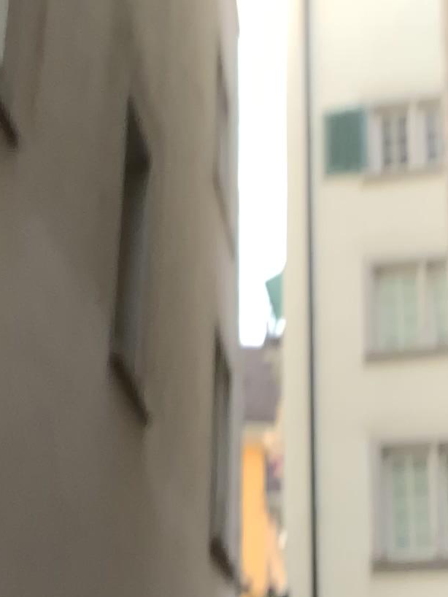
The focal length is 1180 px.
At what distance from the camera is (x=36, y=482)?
402 cm

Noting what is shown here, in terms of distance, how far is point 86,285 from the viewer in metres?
4.92

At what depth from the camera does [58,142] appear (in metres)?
4.52

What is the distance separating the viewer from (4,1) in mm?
3876
